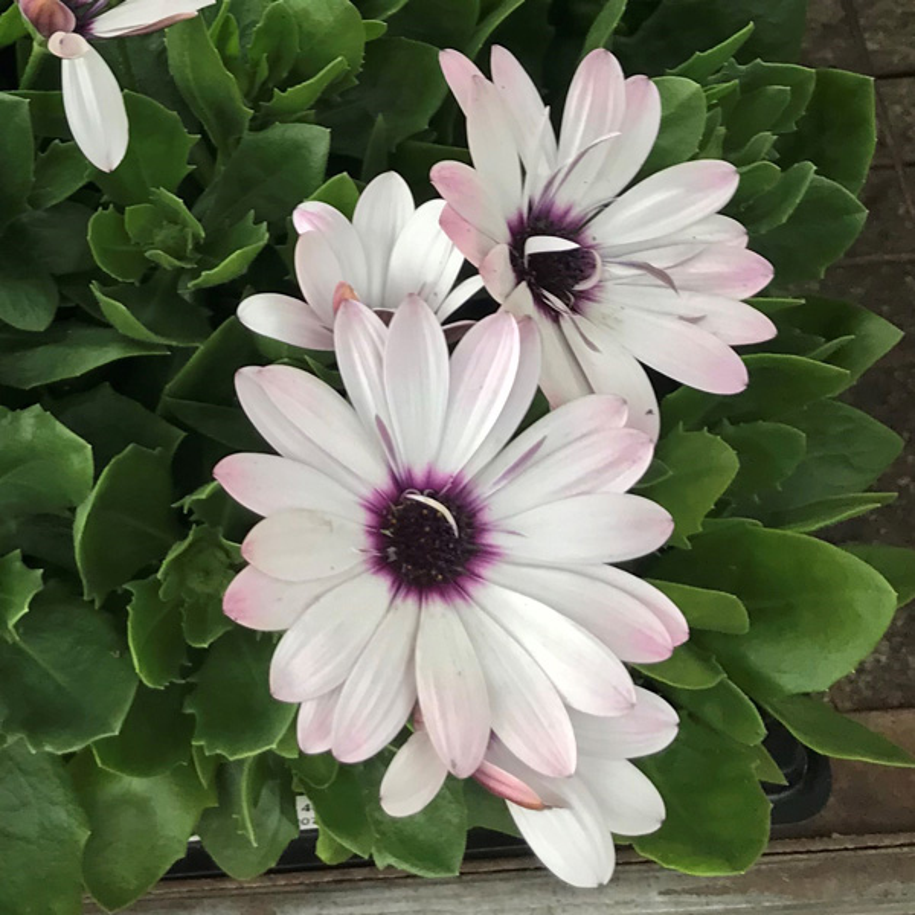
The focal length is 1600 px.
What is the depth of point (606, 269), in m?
0.261
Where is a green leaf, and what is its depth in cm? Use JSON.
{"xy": [787, 607], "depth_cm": 29.5}
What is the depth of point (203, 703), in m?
0.271
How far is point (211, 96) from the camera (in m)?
0.283
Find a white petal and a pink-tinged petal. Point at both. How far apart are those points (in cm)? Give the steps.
White petal: at (584, 529), depth ≈ 22.7 cm
Pink-tinged petal: at (592, 607), depth ≈ 22.8 cm
Difference in the image plane ≈ 1.1 cm
Depth difference = 22.8 - 22.7 = 0.1 cm
Distance = √(difference in the image plane² + depth difference²) = √(1.1² + 0.1²) = 1.1 cm
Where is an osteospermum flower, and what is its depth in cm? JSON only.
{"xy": [443, 543], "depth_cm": 23.6}
